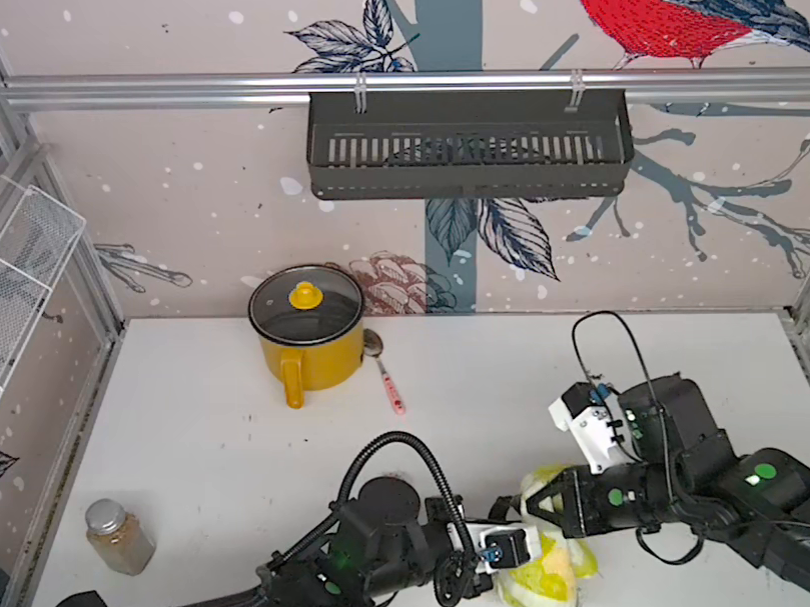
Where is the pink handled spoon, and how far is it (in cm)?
(372, 343), 118.7 cm
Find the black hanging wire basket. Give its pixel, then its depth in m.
(470, 148), 1.062 m
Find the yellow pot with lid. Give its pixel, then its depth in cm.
(307, 319), 110.4 cm
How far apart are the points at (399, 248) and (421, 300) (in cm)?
10.9
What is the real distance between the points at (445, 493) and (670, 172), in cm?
68.5
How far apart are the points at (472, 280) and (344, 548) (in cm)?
67.9
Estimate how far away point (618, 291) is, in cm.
124.9
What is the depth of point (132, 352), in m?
1.218
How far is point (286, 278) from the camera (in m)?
1.126
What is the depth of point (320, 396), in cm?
110.9
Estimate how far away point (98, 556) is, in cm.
91.6
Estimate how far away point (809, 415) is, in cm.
111.6
